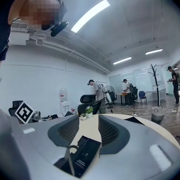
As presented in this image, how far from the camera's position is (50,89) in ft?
5.304

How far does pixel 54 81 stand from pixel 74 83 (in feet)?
2.856

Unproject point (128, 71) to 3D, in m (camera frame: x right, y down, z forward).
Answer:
(3.013, -1.478, 3.544)

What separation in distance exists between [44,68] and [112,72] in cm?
476.2

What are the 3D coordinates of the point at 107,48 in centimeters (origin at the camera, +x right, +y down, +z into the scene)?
(112.6, -265.4, 274.5)

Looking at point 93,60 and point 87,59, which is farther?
point 93,60

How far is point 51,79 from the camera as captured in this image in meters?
1.665

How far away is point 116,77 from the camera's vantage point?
418.8 centimetres

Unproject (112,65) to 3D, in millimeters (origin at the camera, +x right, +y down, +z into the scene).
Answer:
(2064, -2220, 4367)

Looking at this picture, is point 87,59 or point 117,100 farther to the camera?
point 117,100

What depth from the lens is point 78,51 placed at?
248.3 centimetres

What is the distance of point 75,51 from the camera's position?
178.4 cm

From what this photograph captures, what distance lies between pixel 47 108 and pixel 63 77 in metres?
1.309

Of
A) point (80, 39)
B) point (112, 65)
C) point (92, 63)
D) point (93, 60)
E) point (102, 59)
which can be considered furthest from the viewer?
point (112, 65)

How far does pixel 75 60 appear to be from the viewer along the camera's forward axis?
8.201 feet

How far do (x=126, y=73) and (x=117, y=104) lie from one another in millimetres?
2555

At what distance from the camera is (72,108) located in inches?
82.63

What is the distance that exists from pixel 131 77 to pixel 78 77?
3866 millimetres

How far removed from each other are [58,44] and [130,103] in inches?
175.74

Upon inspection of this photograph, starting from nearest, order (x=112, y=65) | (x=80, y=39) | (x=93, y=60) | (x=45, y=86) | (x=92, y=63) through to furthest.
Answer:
1. (x=45, y=86)
2. (x=80, y=39)
3. (x=92, y=63)
4. (x=93, y=60)
5. (x=112, y=65)

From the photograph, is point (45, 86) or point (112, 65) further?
point (112, 65)

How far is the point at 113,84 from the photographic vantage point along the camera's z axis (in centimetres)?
442.0

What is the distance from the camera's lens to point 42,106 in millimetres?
1347
